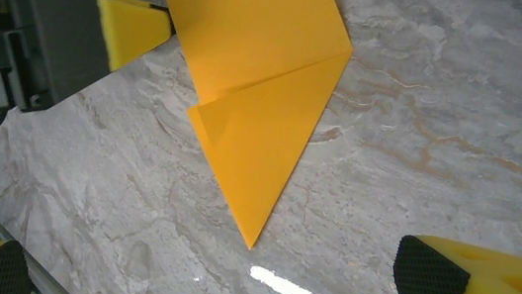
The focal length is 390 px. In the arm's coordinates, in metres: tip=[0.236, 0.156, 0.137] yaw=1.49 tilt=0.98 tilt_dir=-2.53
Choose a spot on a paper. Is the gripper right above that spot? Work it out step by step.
Paper: at (266, 45)
Where the gripper would land: (393, 229)
Error right in the image ≈ -0.051 m
Error up in the image ≈ 0.103 m
Image right, in the arm's axes = (cos(yaw), sin(yaw)) = (cos(1.49), sin(1.49)) = (0.081, 0.997)
Image up, in the arm's axes = (-sin(yaw), cos(yaw)) = (-0.997, 0.081)
Move = error right · image right + error up · image up = -0.051 · (0.081, 0.997) + 0.103 · (-0.997, 0.081) = (-0.107, -0.043) m
Goal = tip + move = (0.236, 0.156) + (-0.107, -0.043) = (0.129, 0.113) m
Length of the move = √((-0.107)² + (-0.043)²) = 0.115 m
Lined up (within 0.02 m)? 0.115 ≥ 0.02, so no
